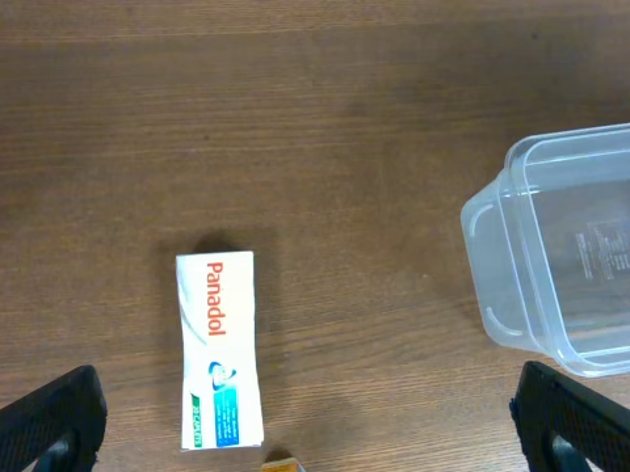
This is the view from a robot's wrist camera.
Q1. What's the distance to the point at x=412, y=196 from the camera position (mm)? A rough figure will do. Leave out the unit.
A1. 334

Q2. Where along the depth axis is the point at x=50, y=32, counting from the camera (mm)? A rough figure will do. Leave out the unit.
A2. 339

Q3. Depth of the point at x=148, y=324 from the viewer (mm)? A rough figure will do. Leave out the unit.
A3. 297

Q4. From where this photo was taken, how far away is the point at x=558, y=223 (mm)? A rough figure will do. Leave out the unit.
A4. 335

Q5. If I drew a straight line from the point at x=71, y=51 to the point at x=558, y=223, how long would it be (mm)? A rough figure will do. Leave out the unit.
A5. 411

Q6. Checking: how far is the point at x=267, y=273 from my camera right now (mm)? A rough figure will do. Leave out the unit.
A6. 312

